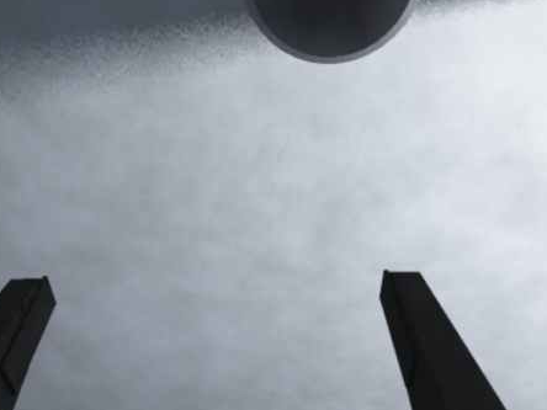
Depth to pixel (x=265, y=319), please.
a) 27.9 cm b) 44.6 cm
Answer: b) 44.6 cm
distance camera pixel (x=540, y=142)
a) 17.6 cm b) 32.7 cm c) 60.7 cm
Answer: b) 32.7 cm
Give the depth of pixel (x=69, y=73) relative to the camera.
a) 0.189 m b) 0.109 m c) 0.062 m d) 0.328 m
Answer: d) 0.328 m
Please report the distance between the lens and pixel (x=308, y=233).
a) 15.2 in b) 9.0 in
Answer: a) 15.2 in
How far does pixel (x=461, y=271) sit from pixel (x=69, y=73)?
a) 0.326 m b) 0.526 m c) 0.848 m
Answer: a) 0.326 m
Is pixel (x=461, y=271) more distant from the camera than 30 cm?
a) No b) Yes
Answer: b) Yes
